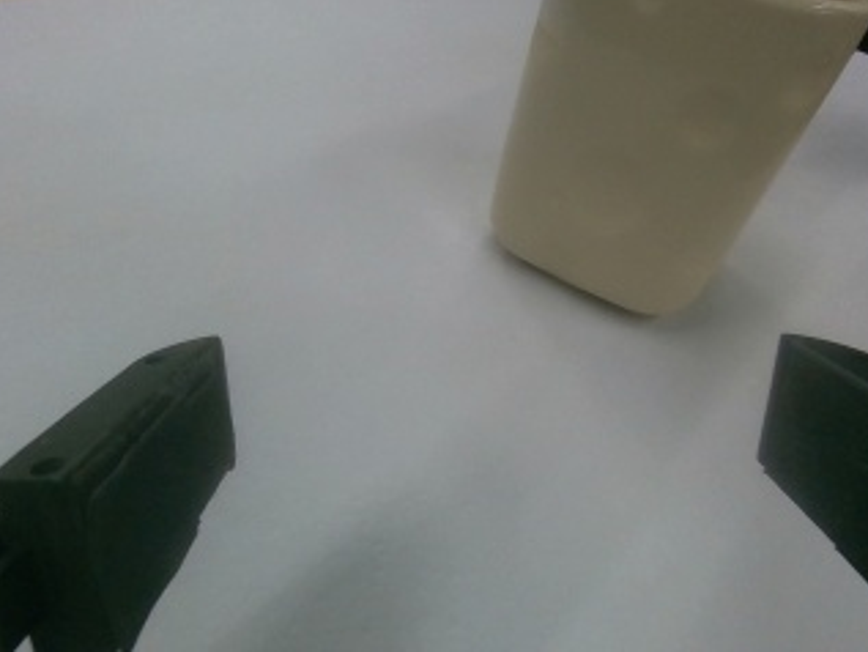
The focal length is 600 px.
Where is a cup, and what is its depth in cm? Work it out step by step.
Pixel: (666, 146)
Edge pixels: (517, 94), (785, 161)
Apparent size = √((785 - 517)² + (161 - 94)²) = 276 px
True size ≈ 7.9 cm
Depth = focal length · true size / apparent size = 600 · 7.9 / 276 = 17.2 cm
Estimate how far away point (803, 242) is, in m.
0.271
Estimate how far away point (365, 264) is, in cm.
21.2
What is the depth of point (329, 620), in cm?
12.9
